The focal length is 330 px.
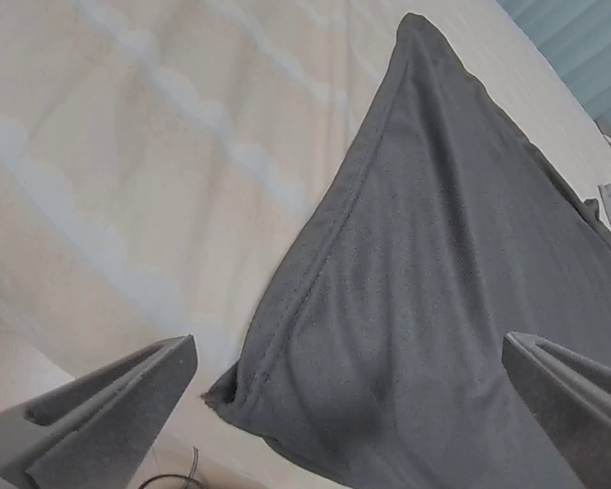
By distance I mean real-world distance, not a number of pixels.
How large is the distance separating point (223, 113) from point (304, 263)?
0.083 metres

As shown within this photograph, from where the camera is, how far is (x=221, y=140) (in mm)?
151

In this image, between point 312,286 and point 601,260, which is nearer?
point 312,286

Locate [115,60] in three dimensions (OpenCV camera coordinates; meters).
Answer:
(-0.092, -0.081, 0.131)

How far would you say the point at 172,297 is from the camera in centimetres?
12.6

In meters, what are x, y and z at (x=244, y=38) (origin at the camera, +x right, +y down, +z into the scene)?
(-0.040, -0.122, 0.176)

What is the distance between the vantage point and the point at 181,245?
13.0 centimetres

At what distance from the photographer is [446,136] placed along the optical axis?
24.6 cm

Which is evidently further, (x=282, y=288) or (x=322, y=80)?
(x=322, y=80)

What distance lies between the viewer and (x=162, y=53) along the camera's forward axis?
145 millimetres

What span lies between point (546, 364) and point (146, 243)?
13.4 centimetres

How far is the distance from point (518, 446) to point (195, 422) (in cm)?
19.6

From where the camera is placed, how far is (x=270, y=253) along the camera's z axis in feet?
0.488

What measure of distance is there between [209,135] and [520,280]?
9.91 inches

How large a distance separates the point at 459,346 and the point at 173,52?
22.4 cm

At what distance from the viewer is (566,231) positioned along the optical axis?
0.335 metres

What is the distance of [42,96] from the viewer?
0.366ft

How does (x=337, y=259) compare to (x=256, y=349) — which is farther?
(x=337, y=259)

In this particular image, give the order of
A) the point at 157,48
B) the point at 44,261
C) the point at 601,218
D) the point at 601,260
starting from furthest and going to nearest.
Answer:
1. the point at 601,218
2. the point at 601,260
3. the point at 157,48
4. the point at 44,261

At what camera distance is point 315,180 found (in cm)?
17.3

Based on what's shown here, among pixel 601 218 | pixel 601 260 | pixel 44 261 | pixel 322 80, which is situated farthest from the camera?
pixel 601 218

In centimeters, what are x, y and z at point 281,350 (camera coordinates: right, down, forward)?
(-1.0, 4.2, 13.2)

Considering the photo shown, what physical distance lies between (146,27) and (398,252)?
180 mm
